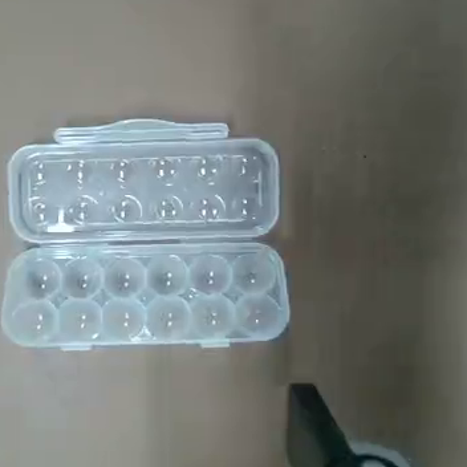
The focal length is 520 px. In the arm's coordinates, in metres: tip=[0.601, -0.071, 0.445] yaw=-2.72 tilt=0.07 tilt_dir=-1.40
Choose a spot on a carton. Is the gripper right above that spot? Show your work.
Carton: pixel (145, 239)
Going straight down, the gripper lands at: (159, 245)
Error right in the picture ≈ -0.016 m
Error up in the picture ≈ 0.006 m
Picture right, in the arm's axes = (cos(yaw), sin(yaw)) = (cos(-2.72), sin(-2.72)) = (-0.912, -0.409)
Picture up, in the arm's axes = (-sin(yaw), cos(yaw)) = (0.409, -0.912)
Move = error right × picture right + error up × picture up = -0.016 × (-0.912, -0.409) + 0.006 × (0.409, -0.912) = (0.017, 0.001) m
Goal = tip + move = (0.601, -0.071) + (0.017, 0.001) = (0.618, -0.070) m
Distance to move = √(0.017² + 0.001²) = 0.017 m
Lined up (within 0.02 m)? 0.017 < 0.02, so yes
